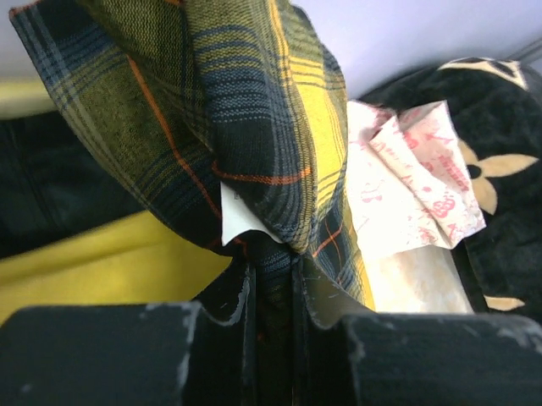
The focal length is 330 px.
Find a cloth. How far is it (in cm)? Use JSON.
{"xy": [409, 186], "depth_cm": 47.5}
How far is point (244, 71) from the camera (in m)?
0.106
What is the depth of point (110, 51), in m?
0.113
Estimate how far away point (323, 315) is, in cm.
6.9
